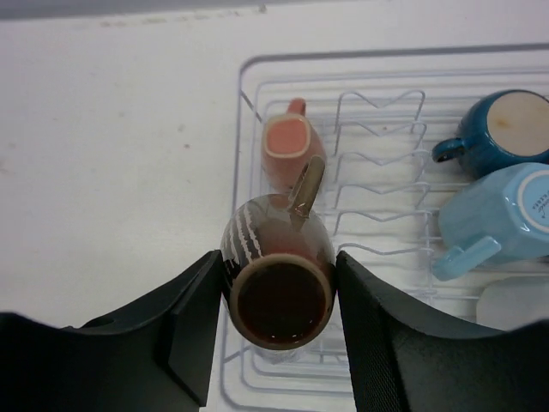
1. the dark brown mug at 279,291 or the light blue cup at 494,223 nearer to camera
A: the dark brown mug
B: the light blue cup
A
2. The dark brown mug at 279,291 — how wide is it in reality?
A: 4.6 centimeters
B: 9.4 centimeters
A
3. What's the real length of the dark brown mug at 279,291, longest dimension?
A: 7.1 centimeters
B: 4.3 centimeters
A
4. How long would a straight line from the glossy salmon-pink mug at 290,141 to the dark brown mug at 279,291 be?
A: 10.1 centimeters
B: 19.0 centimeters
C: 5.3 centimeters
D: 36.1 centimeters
B
